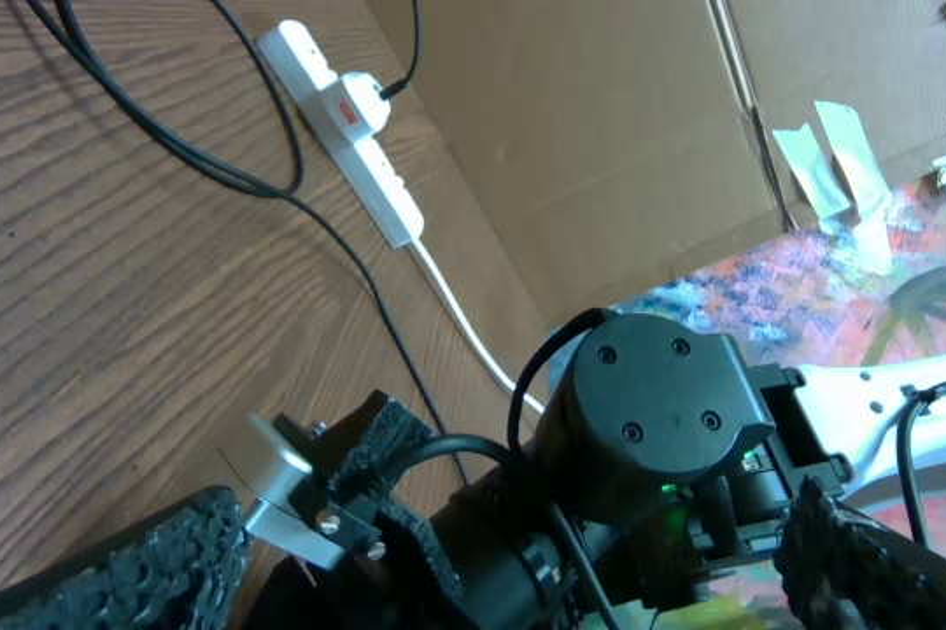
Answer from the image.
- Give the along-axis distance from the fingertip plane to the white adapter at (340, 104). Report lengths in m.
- 0.408 metres
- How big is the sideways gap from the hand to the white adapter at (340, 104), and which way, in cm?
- 14.6 centimetres to the left
